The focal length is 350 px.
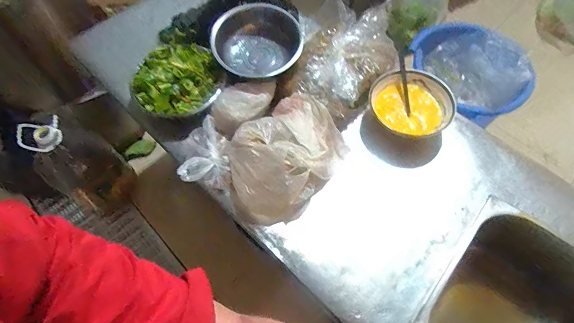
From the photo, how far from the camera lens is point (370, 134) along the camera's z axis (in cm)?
88.6

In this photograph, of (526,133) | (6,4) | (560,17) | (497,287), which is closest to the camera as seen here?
(497,287)

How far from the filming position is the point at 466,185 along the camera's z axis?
2.606ft

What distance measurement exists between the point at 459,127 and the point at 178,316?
787 millimetres

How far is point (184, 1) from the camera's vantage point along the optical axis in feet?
3.804

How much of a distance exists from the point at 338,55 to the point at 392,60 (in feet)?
0.526

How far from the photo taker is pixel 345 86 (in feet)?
2.624

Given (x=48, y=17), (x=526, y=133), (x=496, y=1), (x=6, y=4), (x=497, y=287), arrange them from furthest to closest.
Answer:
(x=496, y=1) > (x=526, y=133) > (x=48, y=17) > (x=6, y=4) > (x=497, y=287)

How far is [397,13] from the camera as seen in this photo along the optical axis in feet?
6.589

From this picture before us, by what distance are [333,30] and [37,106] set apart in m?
1.158

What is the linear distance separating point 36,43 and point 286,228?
105.9 cm

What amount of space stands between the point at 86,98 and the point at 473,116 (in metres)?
1.492

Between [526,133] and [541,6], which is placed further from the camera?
[541,6]

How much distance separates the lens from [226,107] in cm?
80.6

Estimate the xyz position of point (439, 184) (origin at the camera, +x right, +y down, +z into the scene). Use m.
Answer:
(0.355, 0.053, 0.811)

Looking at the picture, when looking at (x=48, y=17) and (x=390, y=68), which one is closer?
(x=390, y=68)

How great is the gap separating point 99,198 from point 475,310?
1502mm

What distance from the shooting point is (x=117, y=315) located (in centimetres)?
35.5

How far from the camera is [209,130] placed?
0.835m

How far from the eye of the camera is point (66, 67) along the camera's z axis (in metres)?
1.250

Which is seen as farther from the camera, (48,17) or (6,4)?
(48,17)

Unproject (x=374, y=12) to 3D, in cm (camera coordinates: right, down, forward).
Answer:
(23.2, -39.2, 92.1)

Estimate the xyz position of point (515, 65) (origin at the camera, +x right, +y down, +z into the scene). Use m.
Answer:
(0.860, -0.363, 1.319)
